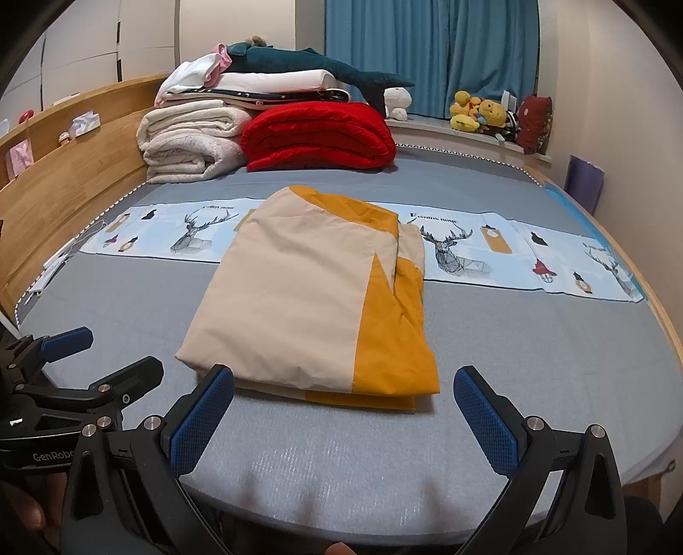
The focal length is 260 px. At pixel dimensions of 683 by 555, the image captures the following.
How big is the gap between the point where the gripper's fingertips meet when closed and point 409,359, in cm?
16.9

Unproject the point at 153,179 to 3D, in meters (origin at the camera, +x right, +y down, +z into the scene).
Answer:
(-0.905, -0.520, 0.937)

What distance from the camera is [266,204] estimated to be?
0.458 m

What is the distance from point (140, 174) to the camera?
933 mm

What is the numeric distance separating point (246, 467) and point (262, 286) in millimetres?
223

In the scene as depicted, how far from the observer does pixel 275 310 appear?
307 millimetres

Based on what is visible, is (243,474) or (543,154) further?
(543,154)

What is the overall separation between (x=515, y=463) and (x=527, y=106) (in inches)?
67.98

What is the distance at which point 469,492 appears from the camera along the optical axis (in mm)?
190

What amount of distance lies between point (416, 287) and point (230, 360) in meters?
0.273

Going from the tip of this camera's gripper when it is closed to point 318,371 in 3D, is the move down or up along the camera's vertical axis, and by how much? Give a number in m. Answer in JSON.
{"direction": "down", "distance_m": 0.048}

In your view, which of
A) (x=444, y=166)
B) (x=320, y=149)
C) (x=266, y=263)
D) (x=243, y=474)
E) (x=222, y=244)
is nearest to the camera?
(x=243, y=474)

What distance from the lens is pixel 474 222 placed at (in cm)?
62.9

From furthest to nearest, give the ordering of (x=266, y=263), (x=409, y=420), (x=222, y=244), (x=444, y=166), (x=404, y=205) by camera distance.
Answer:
(x=444, y=166) → (x=404, y=205) → (x=222, y=244) → (x=266, y=263) → (x=409, y=420)

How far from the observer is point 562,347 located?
1.070ft

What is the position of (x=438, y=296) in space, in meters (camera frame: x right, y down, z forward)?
(0.156, 0.012, 0.415)

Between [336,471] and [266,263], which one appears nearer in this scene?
[336,471]

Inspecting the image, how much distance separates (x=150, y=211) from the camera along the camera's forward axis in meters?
0.725

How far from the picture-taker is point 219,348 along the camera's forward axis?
26.8 cm

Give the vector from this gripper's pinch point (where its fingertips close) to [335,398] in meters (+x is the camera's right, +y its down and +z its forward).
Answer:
(-0.010, 0.088, 0.152)

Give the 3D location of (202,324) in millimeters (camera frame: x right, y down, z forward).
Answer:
(-169, 43, 283)

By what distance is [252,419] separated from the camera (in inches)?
10.22

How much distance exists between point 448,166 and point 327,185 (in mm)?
601

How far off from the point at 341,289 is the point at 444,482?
0.863 ft

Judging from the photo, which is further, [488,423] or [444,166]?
[444,166]

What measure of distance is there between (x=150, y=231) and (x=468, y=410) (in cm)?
84.3

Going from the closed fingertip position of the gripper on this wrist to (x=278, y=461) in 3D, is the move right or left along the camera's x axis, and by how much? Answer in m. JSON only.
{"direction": "left", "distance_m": 0.068}
